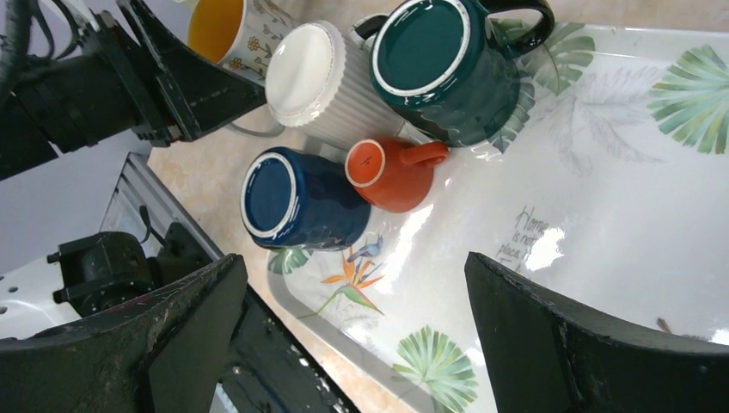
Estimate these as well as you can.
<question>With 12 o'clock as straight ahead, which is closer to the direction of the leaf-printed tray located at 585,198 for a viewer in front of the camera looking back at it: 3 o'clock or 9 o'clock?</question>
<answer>9 o'clock</answer>
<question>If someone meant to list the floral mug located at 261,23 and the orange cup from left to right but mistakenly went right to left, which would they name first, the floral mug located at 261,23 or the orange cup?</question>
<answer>the orange cup</answer>
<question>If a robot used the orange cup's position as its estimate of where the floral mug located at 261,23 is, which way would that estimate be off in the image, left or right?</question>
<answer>right</answer>
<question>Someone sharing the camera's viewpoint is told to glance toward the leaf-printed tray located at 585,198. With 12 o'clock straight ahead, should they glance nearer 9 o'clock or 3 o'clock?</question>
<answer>3 o'clock</answer>
